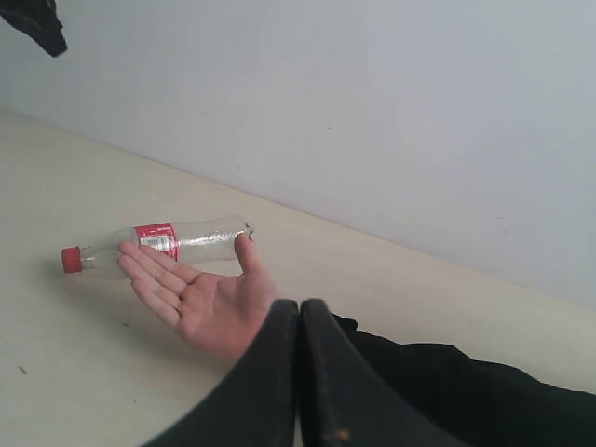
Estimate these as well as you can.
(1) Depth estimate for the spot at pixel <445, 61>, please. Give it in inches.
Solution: 25.2 inches
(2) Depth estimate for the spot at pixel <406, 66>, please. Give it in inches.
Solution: 26.1 inches
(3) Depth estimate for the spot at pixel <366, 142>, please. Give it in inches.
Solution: 28.8 inches
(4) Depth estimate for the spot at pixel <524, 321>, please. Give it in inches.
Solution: 25.7 inches
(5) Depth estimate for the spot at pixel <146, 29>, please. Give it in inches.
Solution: 31.4 inches
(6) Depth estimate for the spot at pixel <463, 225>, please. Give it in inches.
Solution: 28.8 inches
